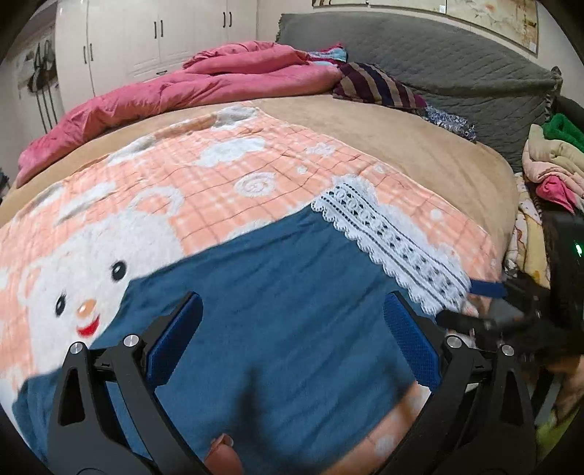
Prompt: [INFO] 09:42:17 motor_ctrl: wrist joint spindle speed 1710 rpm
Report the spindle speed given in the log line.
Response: 1710 rpm

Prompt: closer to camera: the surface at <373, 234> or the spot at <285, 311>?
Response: the spot at <285, 311>

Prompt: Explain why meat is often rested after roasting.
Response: Resting lets the juices settle through the meat so that less runs out when it is carved.

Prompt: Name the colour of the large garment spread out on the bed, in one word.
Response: Blue

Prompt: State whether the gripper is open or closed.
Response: The gripper is open.

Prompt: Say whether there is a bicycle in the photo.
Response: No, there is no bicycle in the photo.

